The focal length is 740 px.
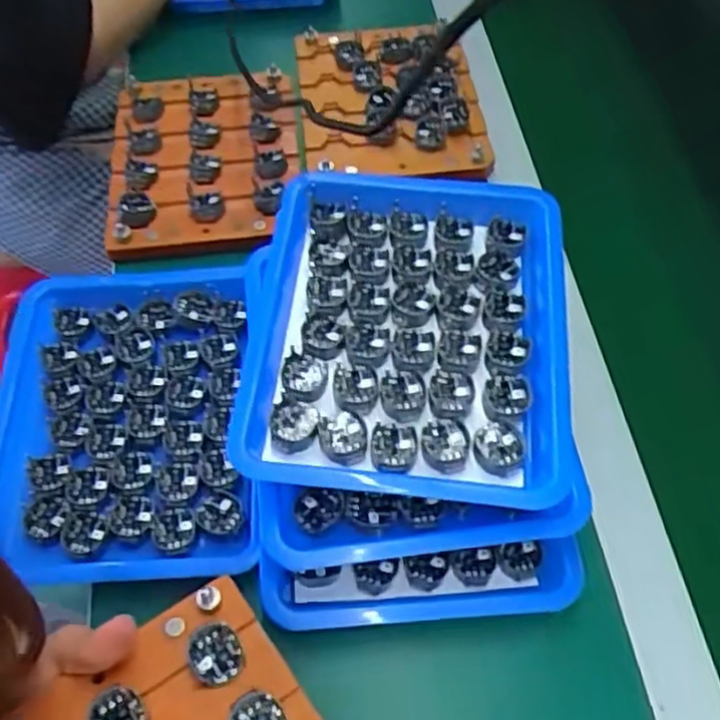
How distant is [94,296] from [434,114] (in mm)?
301

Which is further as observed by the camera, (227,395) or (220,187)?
(220,187)

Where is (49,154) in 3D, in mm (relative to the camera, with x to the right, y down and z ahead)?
(-316, -209, 751)

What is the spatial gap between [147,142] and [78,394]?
223 millimetres

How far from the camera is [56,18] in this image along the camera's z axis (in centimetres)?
61.2

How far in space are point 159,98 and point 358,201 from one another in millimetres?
247

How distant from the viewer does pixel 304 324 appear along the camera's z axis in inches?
16.64

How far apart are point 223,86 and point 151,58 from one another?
153 millimetres

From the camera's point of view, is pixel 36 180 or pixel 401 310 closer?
pixel 401 310

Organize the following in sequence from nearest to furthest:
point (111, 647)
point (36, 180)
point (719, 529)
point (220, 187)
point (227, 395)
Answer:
1. point (111, 647)
2. point (227, 395)
3. point (220, 187)
4. point (719, 529)
5. point (36, 180)

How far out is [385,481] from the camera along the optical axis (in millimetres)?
364

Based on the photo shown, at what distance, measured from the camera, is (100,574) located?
40.4 centimetres

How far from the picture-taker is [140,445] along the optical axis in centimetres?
45.8

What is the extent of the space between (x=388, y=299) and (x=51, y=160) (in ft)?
1.602

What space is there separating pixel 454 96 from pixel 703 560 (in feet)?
1.503

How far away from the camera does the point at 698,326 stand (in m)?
0.544

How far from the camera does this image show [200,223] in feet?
1.787

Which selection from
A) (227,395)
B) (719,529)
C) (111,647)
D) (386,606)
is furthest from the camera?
(719,529)

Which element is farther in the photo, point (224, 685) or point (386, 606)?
point (386, 606)

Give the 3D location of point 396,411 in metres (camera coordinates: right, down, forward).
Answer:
(0.020, 0.028, 0.399)

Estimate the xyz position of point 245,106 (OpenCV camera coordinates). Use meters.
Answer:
(-0.094, -0.208, 0.607)

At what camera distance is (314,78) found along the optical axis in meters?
0.643

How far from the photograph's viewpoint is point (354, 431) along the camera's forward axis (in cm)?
39.4
